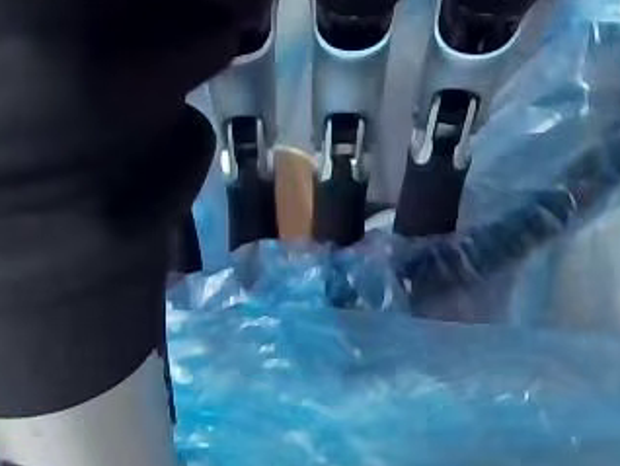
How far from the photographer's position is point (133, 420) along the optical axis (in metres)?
0.081

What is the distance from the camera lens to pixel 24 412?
0.239 feet

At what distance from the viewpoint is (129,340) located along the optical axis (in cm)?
7.2

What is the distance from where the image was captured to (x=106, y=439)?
8.0cm

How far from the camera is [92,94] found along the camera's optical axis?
4.9cm

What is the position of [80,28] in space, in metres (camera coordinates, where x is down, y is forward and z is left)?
(-0.016, 0.046, 0.018)

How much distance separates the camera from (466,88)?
0.129 meters

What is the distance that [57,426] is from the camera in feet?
0.246

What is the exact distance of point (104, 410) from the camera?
77mm

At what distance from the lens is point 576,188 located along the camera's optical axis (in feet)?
0.642
